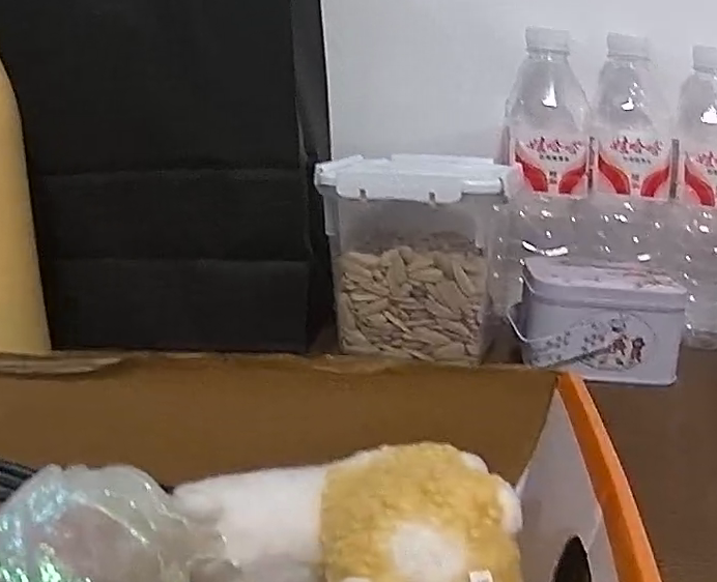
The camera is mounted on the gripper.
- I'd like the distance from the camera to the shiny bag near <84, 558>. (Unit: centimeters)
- 18.3 centimeters
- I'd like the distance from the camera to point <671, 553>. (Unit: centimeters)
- 29.5 centimeters
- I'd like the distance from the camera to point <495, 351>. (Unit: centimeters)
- 51.0 centimeters
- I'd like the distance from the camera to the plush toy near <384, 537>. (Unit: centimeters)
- 18.6 centimeters
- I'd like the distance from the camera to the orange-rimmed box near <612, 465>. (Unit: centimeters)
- 21.7 centimeters
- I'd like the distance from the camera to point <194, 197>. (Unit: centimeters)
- 50.9 centimeters
